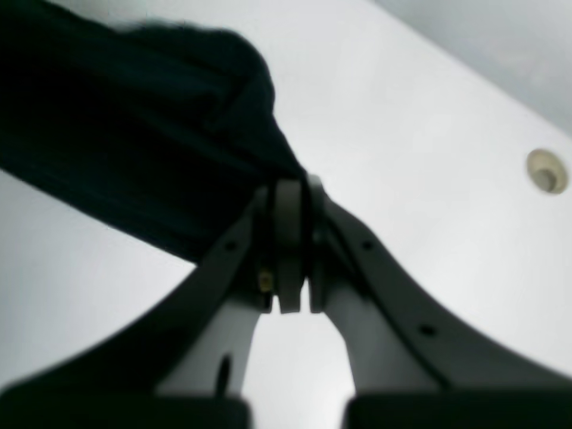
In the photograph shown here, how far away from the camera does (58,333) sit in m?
0.292

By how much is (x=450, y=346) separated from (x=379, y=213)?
32.4 cm

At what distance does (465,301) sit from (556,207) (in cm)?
19.2

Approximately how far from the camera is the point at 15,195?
0.312 m

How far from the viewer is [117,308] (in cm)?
30.3

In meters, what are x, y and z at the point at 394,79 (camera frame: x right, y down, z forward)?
(0.140, -0.173, 0.413)

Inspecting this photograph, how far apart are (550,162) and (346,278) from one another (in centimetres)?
49.5

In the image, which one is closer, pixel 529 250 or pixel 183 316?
pixel 183 316

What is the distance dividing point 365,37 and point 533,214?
12.39 inches

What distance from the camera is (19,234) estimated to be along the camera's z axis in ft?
0.999

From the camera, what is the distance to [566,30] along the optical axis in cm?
39.8

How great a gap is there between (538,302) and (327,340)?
266 mm

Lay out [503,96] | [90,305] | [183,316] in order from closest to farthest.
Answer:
[183,316] → [90,305] → [503,96]

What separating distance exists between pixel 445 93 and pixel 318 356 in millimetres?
364

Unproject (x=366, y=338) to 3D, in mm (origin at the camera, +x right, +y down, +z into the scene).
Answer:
(18, 28, 73)

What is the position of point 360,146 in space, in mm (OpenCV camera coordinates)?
(89, -80, 382)

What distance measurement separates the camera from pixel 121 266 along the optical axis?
0.312m

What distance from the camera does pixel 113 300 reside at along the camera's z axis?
0.304 metres

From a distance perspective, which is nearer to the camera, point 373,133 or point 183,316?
point 183,316

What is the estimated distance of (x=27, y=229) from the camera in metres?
0.307

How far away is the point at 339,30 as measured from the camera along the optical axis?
1.370 ft

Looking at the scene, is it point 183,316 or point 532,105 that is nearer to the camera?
point 183,316

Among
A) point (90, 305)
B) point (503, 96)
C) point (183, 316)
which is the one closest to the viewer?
point (183, 316)
